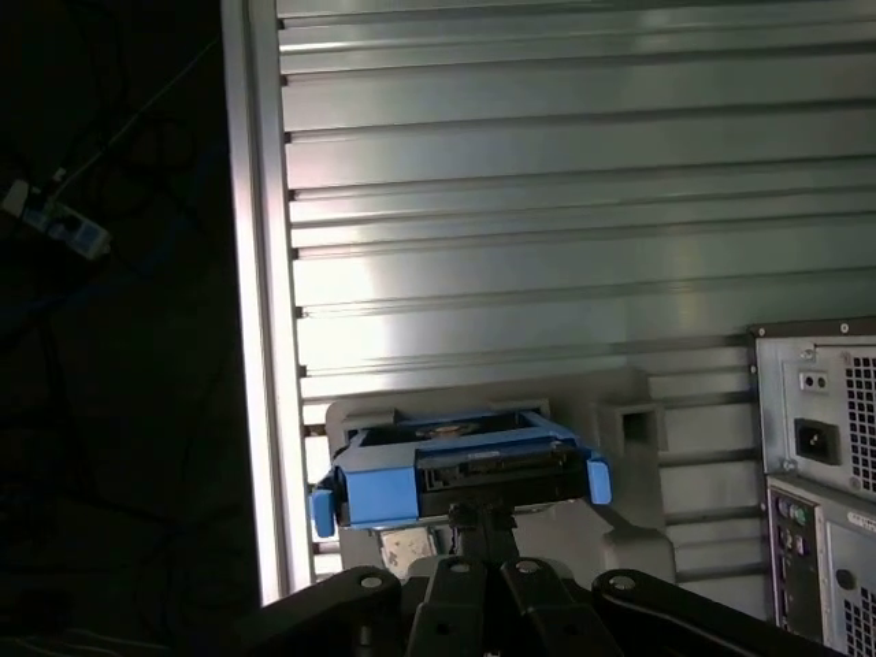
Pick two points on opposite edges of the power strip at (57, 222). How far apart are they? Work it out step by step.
Physical size ≈ 7.1 cm
Endpoints: (49, 236), (67, 207)
Size in the image = sqrt((67 - 49)^2 + (236 - 207)^2) = 34 px
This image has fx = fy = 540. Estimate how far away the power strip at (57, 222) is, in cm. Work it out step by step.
Distance from the camera = focal length * physical size / size in the image = 540 * 7.1 / 34 = 112.8 cm
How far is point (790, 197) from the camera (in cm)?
37.3
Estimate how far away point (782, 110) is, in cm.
37.3
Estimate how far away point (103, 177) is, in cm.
115.2
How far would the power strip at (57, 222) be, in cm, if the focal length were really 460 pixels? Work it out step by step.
Distance from the camera = focal length * physical size / size in the image = 460 * 7.1 / 34 = 96.1 cm
